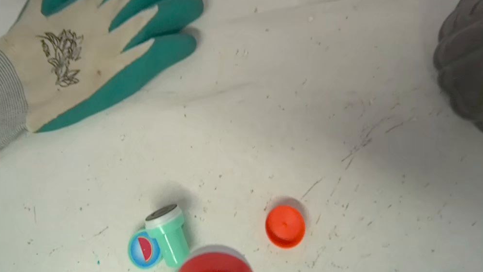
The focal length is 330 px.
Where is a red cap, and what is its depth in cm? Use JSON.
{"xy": [283, 220], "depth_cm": 22.5}
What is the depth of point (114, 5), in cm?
24.3
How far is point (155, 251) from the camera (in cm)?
22.8
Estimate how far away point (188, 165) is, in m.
0.241
